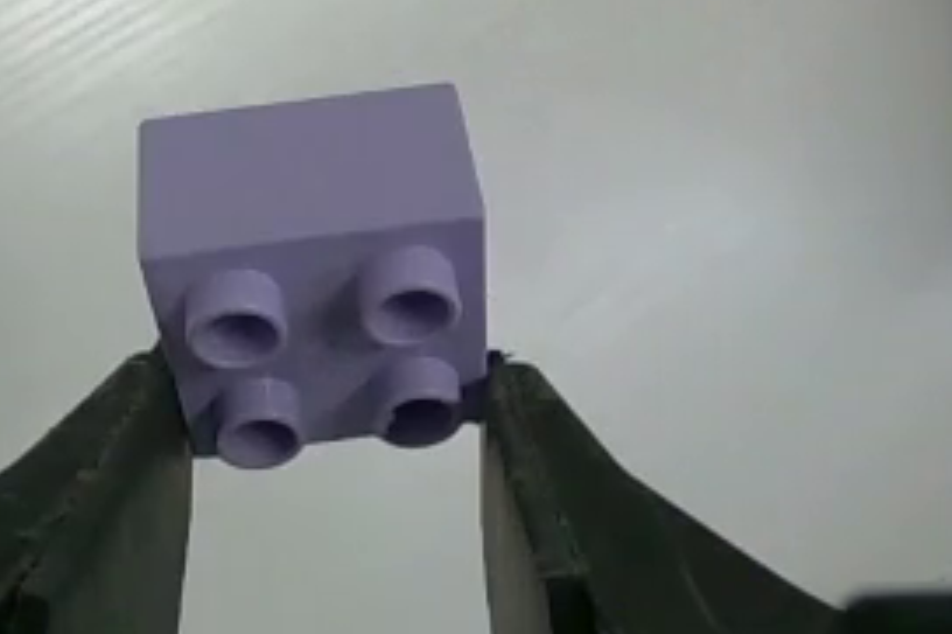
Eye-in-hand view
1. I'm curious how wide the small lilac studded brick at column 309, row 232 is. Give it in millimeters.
31 millimeters
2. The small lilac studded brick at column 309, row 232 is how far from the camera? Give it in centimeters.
12.3 centimeters
